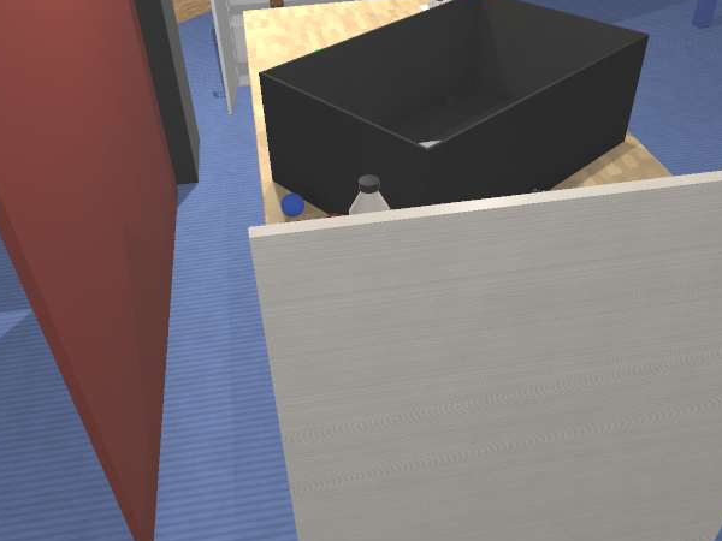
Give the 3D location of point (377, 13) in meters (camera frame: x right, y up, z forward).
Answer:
(0.048, 0.763, 2.074)

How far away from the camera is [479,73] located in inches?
64.07

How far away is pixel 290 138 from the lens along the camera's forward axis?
123.8cm

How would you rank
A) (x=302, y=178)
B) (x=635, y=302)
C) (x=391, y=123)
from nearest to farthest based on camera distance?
(x=635, y=302) → (x=302, y=178) → (x=391, y=123)

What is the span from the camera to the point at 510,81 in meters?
1.570

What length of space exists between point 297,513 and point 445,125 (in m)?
0.858

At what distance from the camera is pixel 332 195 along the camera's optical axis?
1.219 m

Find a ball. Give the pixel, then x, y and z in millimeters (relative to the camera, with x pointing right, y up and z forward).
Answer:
(293, 204), at (-120, 115, 1226)

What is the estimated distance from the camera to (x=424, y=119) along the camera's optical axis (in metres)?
1.529

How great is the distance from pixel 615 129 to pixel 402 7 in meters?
0.969

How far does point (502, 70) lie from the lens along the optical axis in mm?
1574

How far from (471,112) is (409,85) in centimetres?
15.4

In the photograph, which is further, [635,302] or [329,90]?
[329,90]

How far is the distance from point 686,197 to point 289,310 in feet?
1.567

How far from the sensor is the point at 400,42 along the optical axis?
1.421 meters

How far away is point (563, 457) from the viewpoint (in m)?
1.099

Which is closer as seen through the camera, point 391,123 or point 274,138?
point 274,138

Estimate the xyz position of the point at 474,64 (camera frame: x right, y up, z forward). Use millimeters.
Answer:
(264, 479, 1625)
